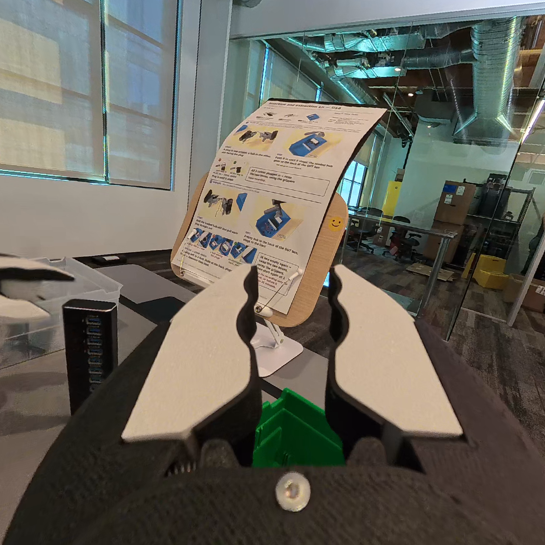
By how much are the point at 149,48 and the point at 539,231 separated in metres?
4.93

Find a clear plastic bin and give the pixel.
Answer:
(87, 285)

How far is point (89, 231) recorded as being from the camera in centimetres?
304.7

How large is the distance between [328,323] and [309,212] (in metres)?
2.13

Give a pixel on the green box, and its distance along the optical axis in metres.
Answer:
(295, 428), 0.353 metres

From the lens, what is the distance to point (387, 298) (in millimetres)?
101

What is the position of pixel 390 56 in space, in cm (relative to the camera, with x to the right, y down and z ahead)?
(152.5, -270.4, 374.7)

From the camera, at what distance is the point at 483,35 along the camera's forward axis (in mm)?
2930

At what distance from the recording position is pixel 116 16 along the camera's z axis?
9.221 ft

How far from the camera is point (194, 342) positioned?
88mm

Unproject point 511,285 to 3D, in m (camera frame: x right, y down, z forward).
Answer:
(3.498, 0.195, 4.017)

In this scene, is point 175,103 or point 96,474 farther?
point 175,103

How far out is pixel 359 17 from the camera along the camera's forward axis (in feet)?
8.17

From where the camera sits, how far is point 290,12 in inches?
112.47

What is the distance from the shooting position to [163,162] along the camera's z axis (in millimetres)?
3529

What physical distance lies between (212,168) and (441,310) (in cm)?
345.6

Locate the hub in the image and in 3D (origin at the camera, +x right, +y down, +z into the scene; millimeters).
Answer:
[89,351], at (-213, 96, 373)

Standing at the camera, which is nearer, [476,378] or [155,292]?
[476,378]

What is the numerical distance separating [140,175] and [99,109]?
64.8 centimetres
